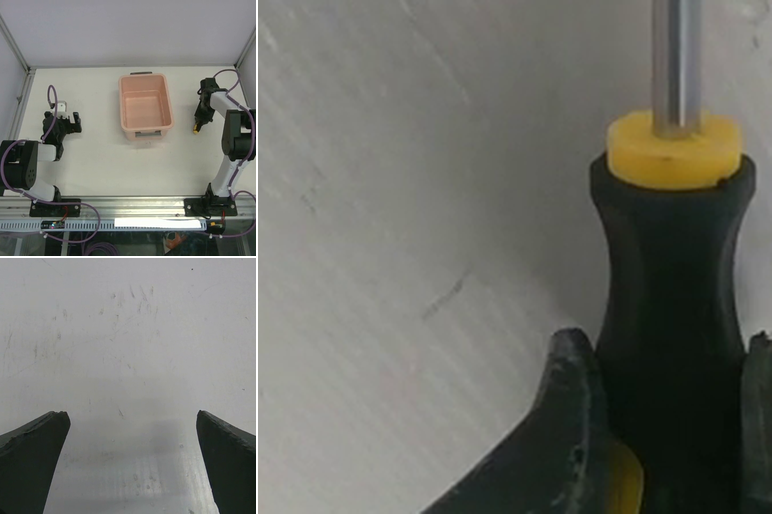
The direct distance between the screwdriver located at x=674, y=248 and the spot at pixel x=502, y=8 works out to 4.0 centimetres.
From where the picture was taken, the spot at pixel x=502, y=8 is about 13.4 centimetres away.
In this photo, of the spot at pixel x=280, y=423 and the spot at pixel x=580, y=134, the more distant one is the spot at pixel x=280, y=423.
